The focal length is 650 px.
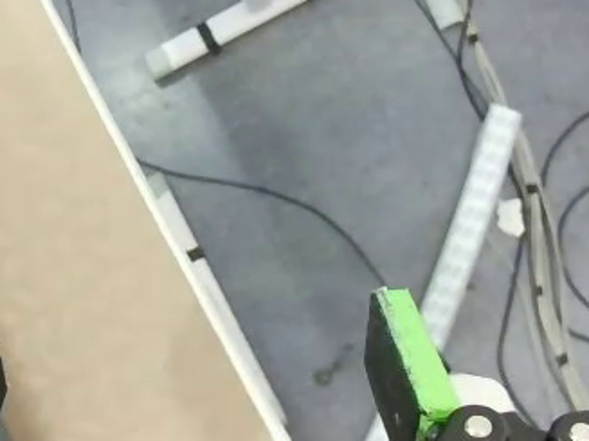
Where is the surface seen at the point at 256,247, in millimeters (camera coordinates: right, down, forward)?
(-69, 50, 1203)

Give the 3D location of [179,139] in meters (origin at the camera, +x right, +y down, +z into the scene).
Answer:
(-0.221, -0.156, 1.242)

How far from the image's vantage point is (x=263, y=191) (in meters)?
1.216

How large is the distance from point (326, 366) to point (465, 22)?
28.00 inches

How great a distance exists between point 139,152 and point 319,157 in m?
0.350

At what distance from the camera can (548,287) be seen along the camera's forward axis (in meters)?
1.161

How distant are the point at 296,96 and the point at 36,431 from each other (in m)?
1.018

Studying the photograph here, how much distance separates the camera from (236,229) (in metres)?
1.209

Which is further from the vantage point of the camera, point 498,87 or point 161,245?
point 498,87

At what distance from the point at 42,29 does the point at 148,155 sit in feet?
3.076

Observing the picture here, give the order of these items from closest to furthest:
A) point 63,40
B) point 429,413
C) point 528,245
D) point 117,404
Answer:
point 429,413 → point 117,404 → point 63,40 → point 528,245

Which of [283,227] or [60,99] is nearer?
[60,99]

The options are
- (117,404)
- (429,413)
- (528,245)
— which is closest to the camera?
(429,413)

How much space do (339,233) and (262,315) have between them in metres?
0.206

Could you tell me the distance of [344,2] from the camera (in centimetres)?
125.8

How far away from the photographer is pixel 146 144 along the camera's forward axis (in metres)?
1.244

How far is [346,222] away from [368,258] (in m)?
0.077

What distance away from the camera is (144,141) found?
4.085 ft

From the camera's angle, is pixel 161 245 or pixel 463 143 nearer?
pixel 161 245

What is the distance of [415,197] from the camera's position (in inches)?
47.07

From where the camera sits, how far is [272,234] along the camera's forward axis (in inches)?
47.38

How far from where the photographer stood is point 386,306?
0.423ft

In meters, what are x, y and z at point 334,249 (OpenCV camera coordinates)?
(0.073, 0.053, 1.193)
